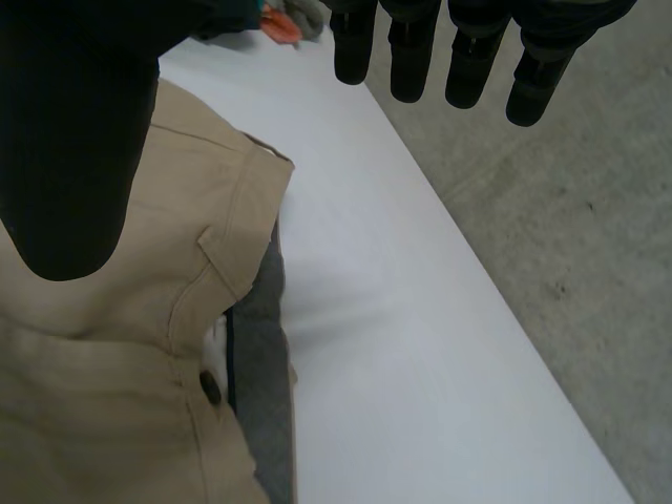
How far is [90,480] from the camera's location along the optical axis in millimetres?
192

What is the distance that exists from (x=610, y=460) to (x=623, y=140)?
16.44 inches

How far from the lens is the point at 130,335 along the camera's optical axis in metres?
0.23

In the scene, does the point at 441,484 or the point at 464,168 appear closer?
the point at 441,484

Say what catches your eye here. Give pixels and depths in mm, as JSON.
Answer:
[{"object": "grey cloth", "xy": [267, 389], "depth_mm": 280}, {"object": "button", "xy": [211, 387], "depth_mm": 252}]

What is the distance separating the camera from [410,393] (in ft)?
1.22

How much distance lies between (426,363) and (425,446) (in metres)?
0.09

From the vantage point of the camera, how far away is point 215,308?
264 mm

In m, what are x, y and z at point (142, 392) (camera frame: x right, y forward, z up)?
(-0.100, 0.216, -0.076)

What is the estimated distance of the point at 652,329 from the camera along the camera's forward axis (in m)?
0.50

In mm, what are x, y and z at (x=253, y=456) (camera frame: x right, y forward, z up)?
(-48, 249, -126)

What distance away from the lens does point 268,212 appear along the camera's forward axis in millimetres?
313

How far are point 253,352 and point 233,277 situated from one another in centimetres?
5.5

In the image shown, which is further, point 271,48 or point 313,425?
point 271,48

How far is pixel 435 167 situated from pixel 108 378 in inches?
23.26

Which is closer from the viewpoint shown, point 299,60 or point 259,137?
point 259,137

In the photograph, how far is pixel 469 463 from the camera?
14.30 inches

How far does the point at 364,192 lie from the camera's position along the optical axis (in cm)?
52.9
